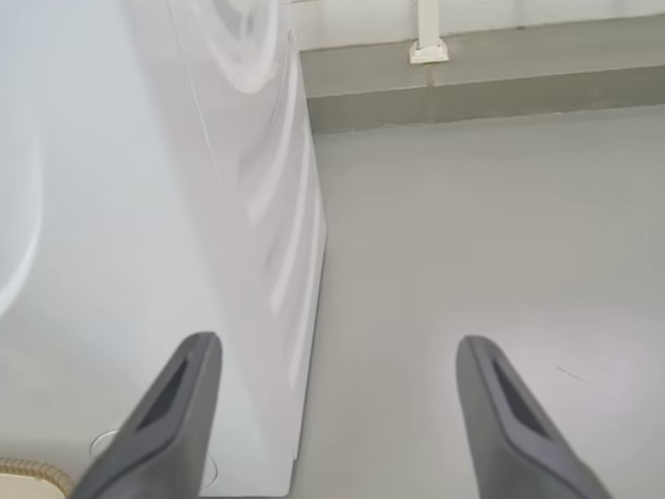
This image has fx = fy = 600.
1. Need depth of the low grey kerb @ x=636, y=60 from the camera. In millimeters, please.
Approximately 1023 mm.
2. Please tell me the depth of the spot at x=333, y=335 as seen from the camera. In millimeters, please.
Approximately 690 mm.
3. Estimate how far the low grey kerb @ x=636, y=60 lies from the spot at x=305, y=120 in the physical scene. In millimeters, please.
Approximately 662 mm.
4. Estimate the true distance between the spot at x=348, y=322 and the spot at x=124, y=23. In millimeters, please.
Approximately 486 mm.
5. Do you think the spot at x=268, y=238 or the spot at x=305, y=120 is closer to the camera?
The spot at x=268, y=238.
